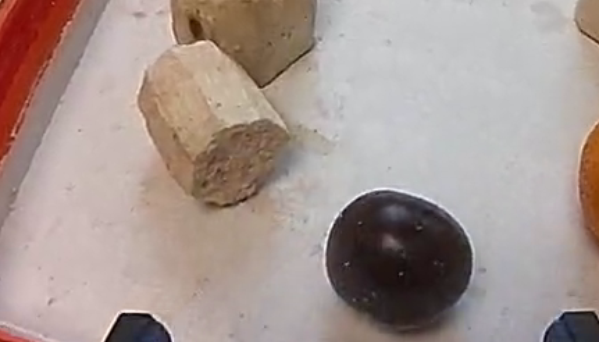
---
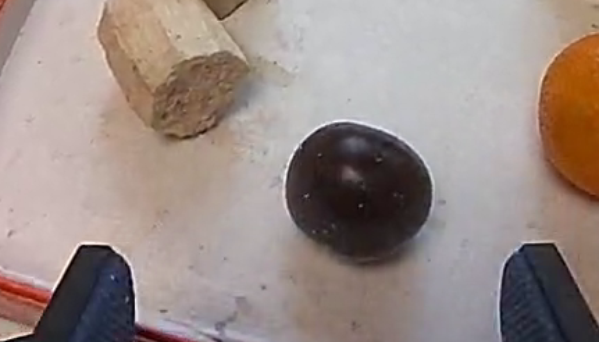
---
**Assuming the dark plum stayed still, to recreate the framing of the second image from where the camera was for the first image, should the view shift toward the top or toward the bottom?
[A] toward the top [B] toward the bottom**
B

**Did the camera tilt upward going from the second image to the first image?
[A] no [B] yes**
B

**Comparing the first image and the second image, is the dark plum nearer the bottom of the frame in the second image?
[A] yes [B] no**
B

